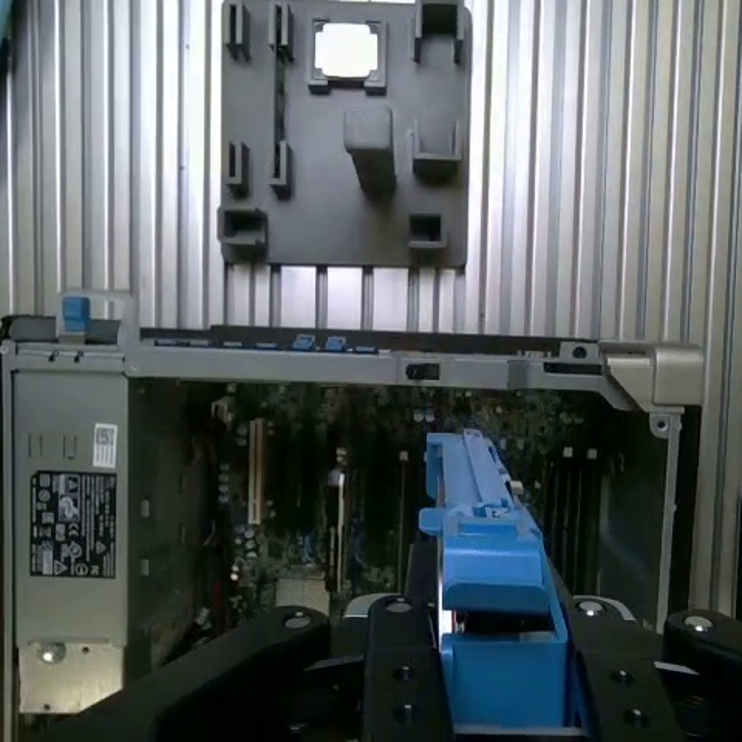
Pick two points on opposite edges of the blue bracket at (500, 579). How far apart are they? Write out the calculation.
Physical size ≈ 2.2 cm
Edges: (441, 589), (551, 571)
Apparent size = √((551 − 441)² + (589 − 571)²) = 111 px
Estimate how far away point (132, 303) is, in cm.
38.8
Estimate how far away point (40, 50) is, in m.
0.503
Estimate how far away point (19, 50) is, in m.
0.503
